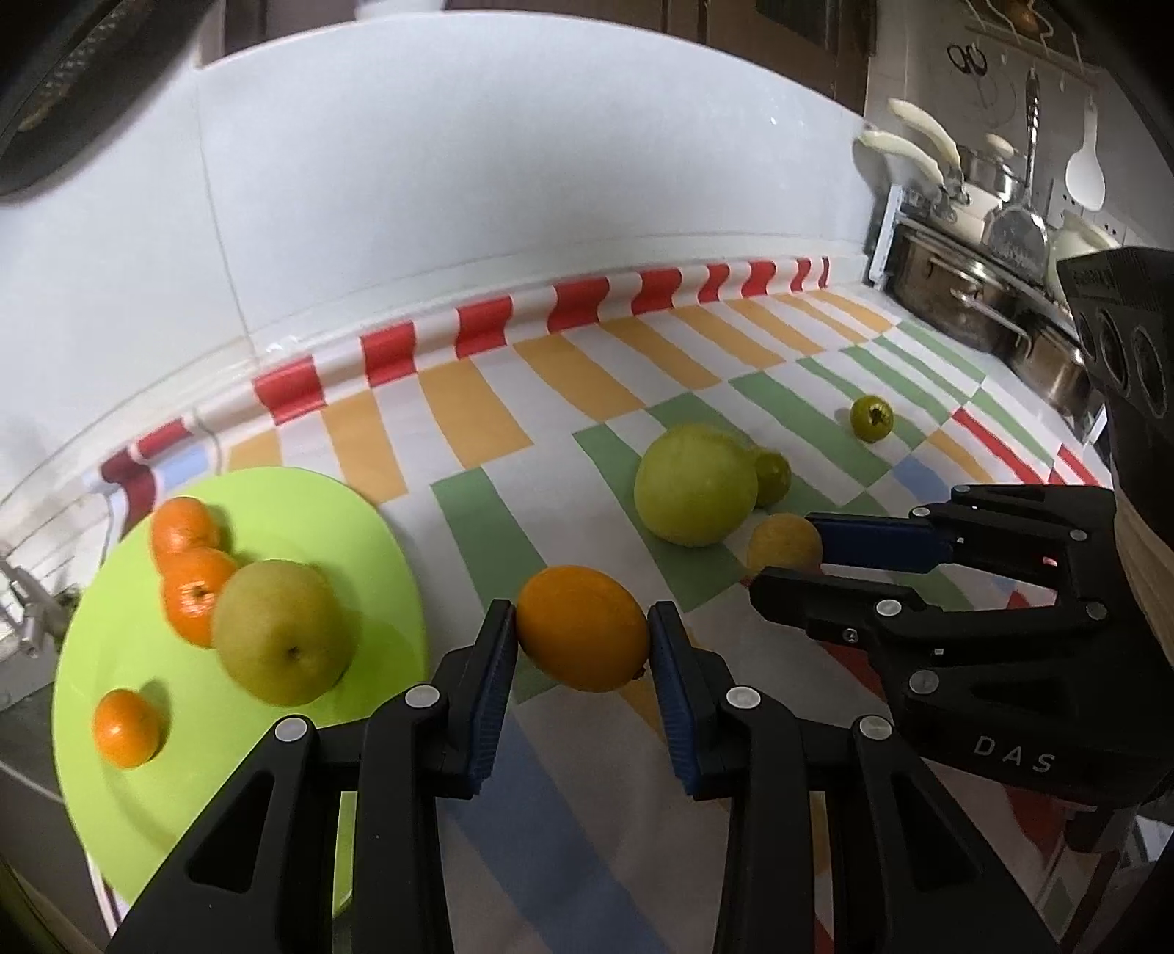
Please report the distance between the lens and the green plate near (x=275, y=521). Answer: About 17.5 cm.
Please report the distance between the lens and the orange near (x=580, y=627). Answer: About 10.7 cm.
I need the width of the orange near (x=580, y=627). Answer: About 3.8 cm.
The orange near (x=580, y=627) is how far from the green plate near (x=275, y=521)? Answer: About 15.9 cm.
